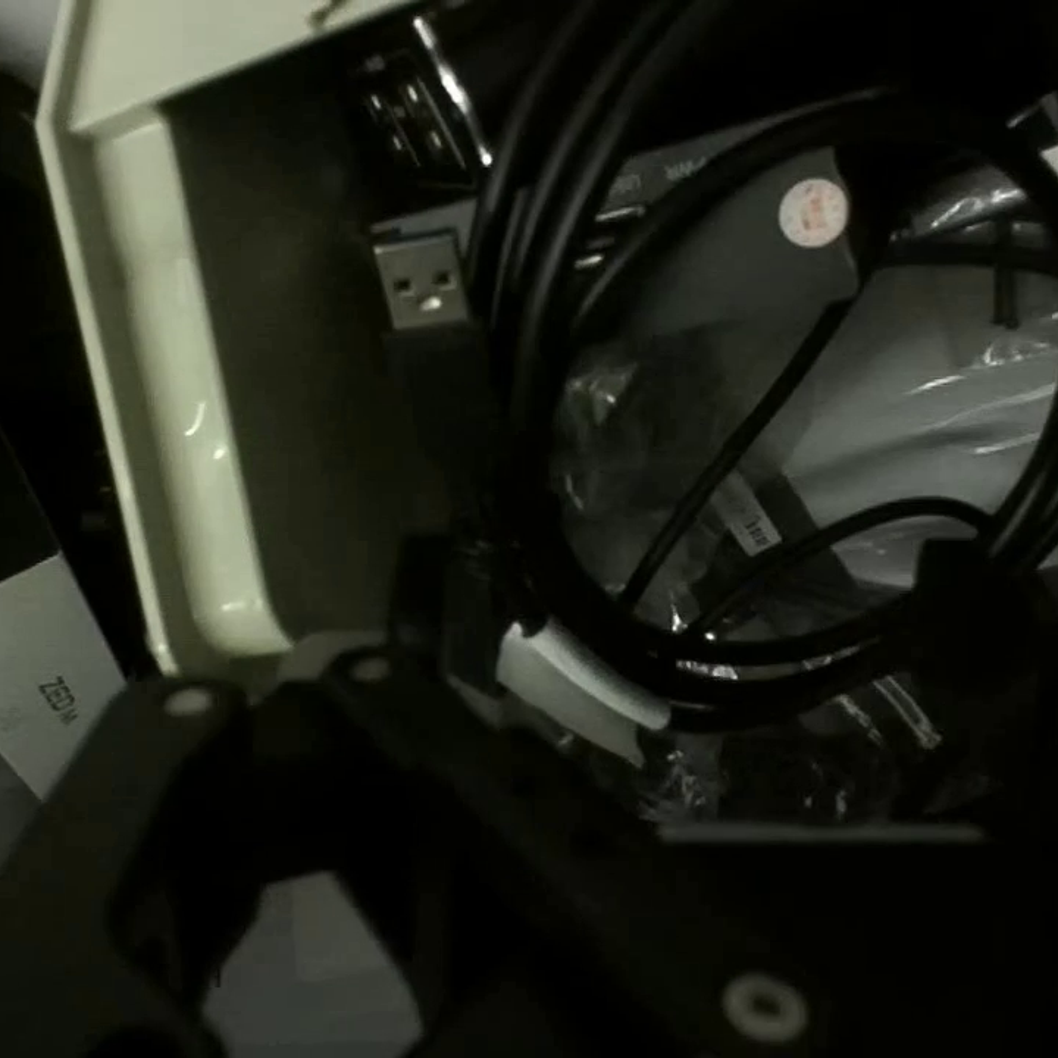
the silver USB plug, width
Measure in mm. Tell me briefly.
The silver USB plug has a width of 13mm.
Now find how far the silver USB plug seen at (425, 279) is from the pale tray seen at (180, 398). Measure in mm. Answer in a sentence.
Between the pale tray and the silver USB plug, the distance is 44mm.
